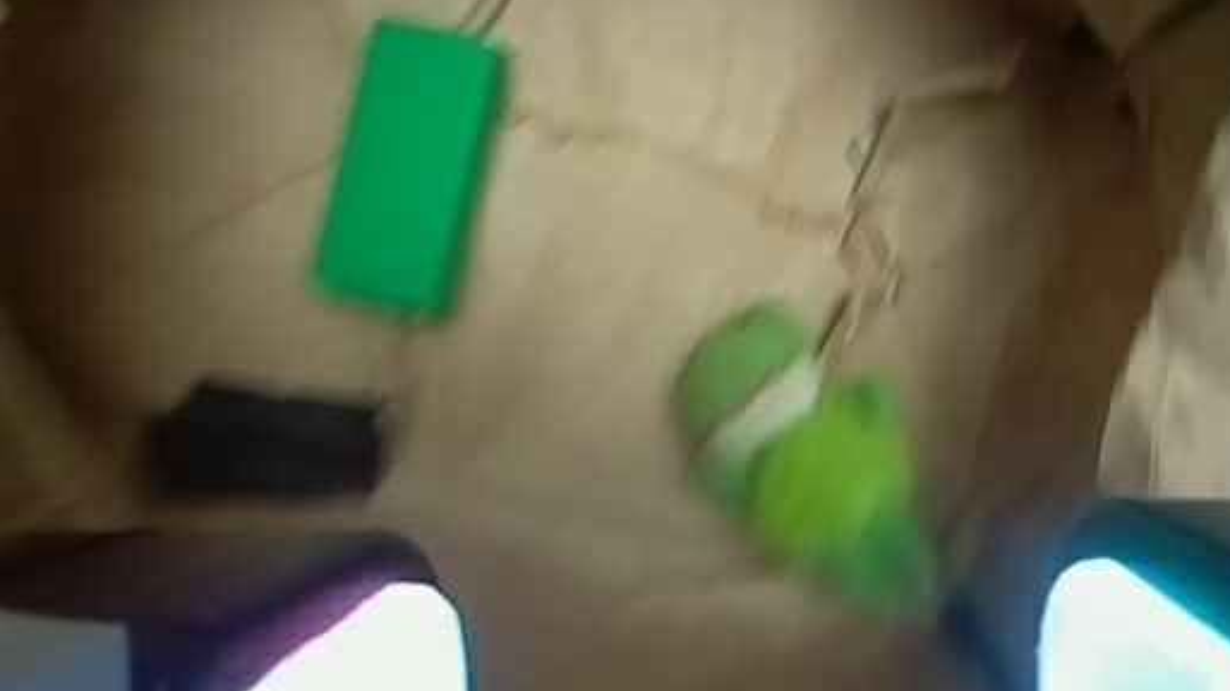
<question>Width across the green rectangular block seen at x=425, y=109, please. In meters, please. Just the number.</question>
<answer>0.030</answer>
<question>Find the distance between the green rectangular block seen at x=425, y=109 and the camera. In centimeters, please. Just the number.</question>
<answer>17.7</answer>
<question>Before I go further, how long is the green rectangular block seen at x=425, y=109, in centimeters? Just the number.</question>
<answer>6.4</answer>
